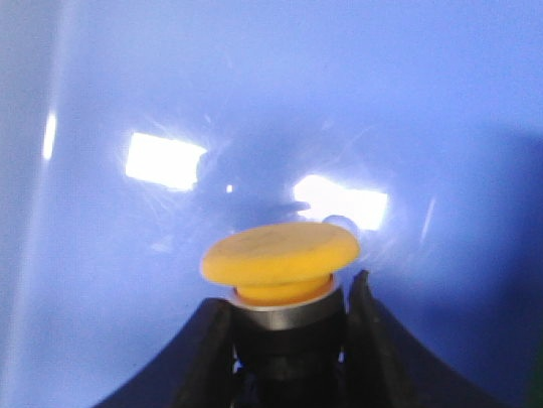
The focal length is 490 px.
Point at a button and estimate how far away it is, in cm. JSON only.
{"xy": [281, 264], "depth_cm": 10.7}
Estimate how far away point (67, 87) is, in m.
0.167
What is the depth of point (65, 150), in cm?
17.2
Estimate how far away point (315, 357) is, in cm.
10.9
